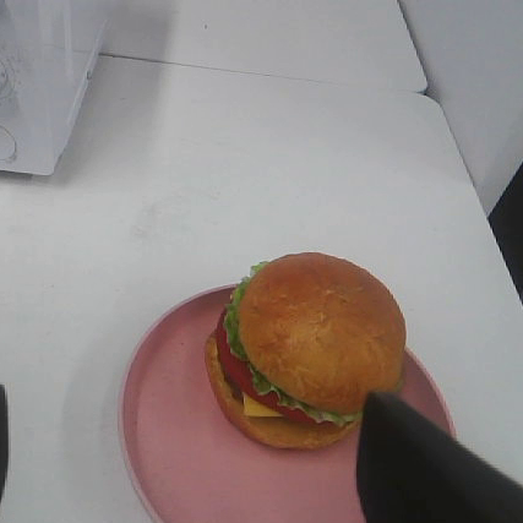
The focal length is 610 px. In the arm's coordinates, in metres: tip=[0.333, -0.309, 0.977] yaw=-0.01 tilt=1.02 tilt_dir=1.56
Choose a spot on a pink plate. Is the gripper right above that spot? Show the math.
Pink plate: at (262, 515)
Where the gripper would land: below the picture
Error right in the picture: about 0.043 m
Error up in the picture: about 0.050 m
Picture right, in the arm's axes = (cos(yaw), sin(yaw)) = (cos(-0.01), sin(-0.01)) = (1.000, -0.010)
Picture up, in the arm's axes = (-sin(yaw), cos(yaw)) = (0.010, 1.000)
Move = error right * picture right + error up * picture up = 0.043 * (1.000, -0.010) + 0.050 * (0.010, 1.000) = (0.043, 0.050) m
Goal = tip + move = (0.333, -0.309) + (0.043, 0.050) = (0.376, -0.259) m
Distance to move = sqrt(0.043^2 + 0.050^2) = 0.066 m
Lined up (within 0.02 m)? 0.066 >= 0.02, so no
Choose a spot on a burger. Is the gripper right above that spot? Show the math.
Burger: at (309, 336)
Where the gripper would land: below the picture
Error right in the picture: about 0.065 m
Error up in the picture: about 0.117 m
Picture right, in the arm's axes = (cos(yaw), sin(yaw)) = (cos(-0.01), sin(-0.01)) = (1.000, -0.010)
Picture up, in the arm's axes = (-sin(yaw), cos(yaw)) = (0.010, 1.000)
Move = error right * picture right + error up * picture up = 0.065 * (1.000, -0.010) + 0.117 * (0.010, 1.000) = (0.066, 0.116) m
Goal = tip + move = (0.333, -0.309) + (0.066, 0.116) = (0.399, -0.193) m
Distance to move = sqrt(0.066^2 + 0.116^2) = 0.133 m
Lined up (within 0.02 m)? 0.133 >= 0.02, so no
